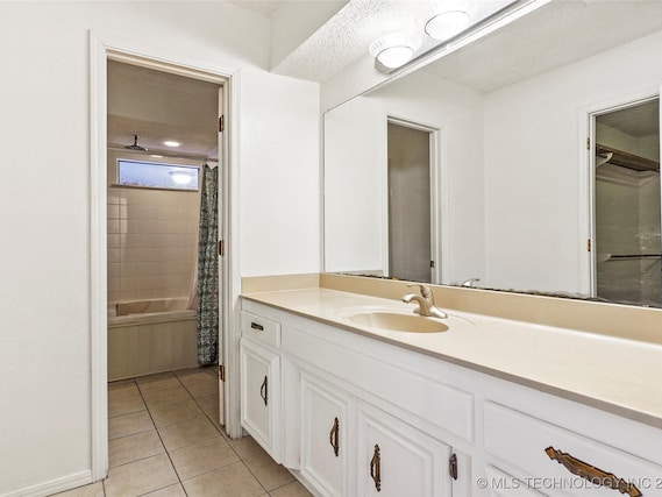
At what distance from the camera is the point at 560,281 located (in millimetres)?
1254

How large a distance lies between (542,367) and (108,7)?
2208 millimetres

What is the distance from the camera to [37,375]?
5.05 ft

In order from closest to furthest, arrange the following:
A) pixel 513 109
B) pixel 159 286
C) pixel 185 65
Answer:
pixel 513 109
pixel 185 65
pixel 159 286

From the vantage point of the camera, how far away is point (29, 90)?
1500mm

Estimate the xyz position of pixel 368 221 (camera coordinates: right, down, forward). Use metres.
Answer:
(0.21, -0.15, 2.10)

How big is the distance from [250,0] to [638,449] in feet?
7.80

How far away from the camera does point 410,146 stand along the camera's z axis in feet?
6.02

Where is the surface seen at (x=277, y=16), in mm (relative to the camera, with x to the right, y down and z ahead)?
(-310, -1327, 2081)

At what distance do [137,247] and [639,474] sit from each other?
427cm

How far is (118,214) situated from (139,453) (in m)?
2.74

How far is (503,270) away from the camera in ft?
4.68

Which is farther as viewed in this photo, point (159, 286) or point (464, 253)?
point (159, 286)

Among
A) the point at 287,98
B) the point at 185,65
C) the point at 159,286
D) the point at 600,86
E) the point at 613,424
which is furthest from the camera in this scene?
the point at 159,286

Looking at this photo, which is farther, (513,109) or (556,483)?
(513,109)

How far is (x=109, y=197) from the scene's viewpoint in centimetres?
378

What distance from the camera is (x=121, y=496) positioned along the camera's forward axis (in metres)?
1.54

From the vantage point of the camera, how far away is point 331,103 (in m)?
2.24

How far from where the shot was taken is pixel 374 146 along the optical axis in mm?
2047

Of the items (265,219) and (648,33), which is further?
(265,219)

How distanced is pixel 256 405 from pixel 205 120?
8.17ft

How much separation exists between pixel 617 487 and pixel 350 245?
164 cm

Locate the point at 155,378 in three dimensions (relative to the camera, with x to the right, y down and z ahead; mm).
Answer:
(-1441, 1066, 2927)
